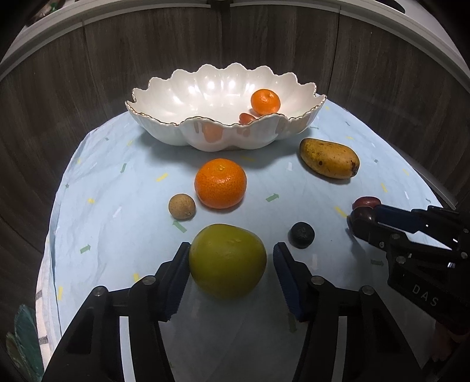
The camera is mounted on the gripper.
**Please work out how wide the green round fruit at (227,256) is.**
4 centimeters

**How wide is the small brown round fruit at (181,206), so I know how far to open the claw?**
2 centimeters

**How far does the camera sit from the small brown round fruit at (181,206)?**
14 centimeters

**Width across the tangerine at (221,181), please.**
4 centimeters

